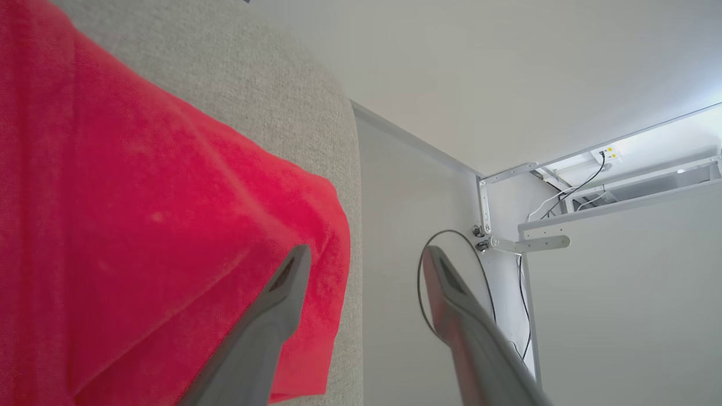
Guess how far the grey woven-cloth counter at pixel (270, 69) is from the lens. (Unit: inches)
9.6 inches
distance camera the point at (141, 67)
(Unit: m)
0.176 meters
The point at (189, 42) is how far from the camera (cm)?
20.0 centimeters
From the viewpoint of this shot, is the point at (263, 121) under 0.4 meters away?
yes
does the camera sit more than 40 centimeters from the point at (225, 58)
no
